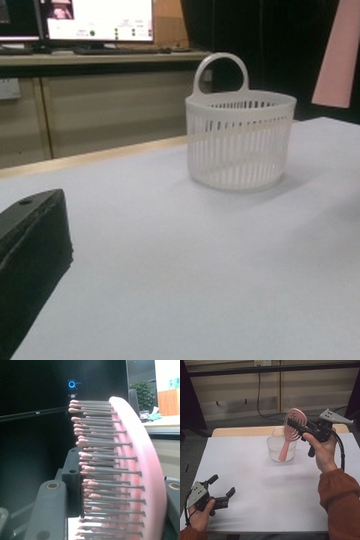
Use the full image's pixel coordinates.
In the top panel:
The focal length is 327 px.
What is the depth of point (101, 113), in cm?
153.0
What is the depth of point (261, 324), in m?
0.200
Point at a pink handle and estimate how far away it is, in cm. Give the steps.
Location: (341, 51)
Edge pixels: (326, 50), (355, 55)
Span in the image = √((355 − 326)² + (55 − 50)²) = 29 px
True span ≈ 2.4 cm
Depth = focal length × true span / span in the image = 327 × 2.4 / 29 = 27.1 cm
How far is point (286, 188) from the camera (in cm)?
37.7
